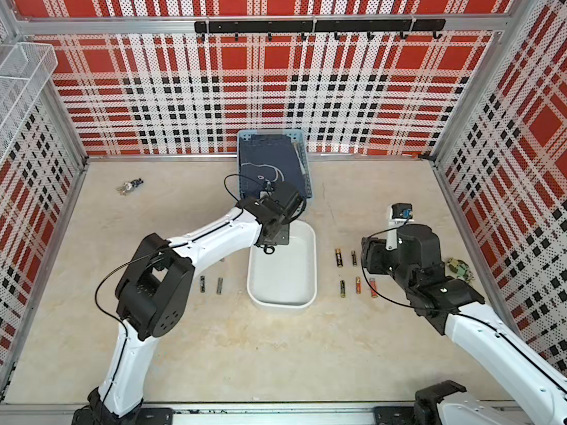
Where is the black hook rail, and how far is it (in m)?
(405, 24), 0.901 m
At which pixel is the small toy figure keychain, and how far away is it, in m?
(123, 189), 1.130 m
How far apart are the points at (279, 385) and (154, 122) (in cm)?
82.7
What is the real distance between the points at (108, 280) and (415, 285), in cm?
48.1
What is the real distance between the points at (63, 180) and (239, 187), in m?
0.575
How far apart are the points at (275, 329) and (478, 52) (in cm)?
89.0
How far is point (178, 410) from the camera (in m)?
0.781
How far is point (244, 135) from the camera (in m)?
1.222
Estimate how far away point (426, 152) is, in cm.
127.4
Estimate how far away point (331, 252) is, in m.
1.009
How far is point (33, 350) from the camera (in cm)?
86.3
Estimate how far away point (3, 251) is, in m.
0.889
